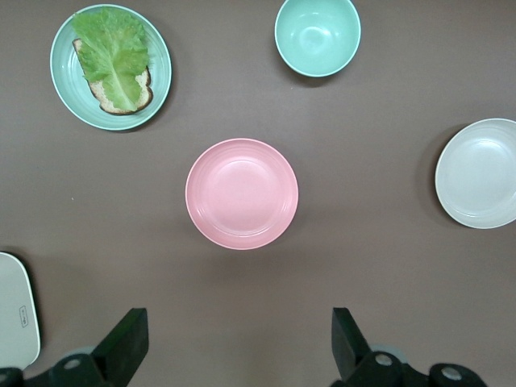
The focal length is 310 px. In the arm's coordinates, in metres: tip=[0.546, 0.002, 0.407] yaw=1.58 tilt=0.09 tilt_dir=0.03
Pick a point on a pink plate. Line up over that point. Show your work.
Pink plate: pixel (240, 183)
Where the gripper would land: (254, 191)
Offset right in the image ≈ -0.025 m
Offset up in the image ≈ 0.014 m
Image right, in the arm's axes = (cos(yaw), sin(yaw)) = (cos(1.58), sin(1.58)) = (-0.009, 1.000)
Image up, in the arm's axes = (-sin(yaw), cos(yaw)) = (-1.000, -0.009)
Move = offset right × image right + offset up × image up = -0.025 × (-0.009, 1.000) + 0.014 × (-1.000, -0.009) = (-0.014, -0.025) m
Goal = tip + move = (0.546, 0.002) + (-0.014, -0.025) = (0.532, -0.023) m
Distance to move = √((-0.014)² + (-0.025)²) = 0.029 m
Lined up before the move (within 0.02 m)? 0.029 ≥ 0.02, so no
